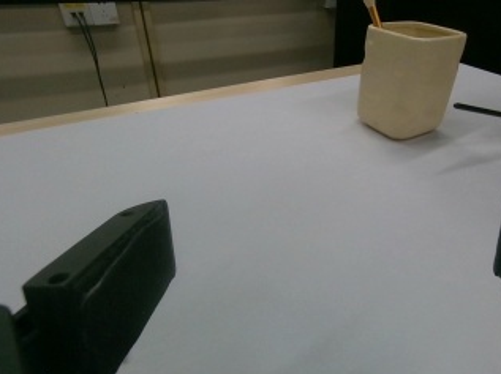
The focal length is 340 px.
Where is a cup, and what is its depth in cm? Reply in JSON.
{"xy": [410, 76], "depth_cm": 34.0}
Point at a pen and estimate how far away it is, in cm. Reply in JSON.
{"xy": [495, 114], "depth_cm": 40.8}
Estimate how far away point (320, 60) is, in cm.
186.1
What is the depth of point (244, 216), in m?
0.269
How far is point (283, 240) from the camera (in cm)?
24.9
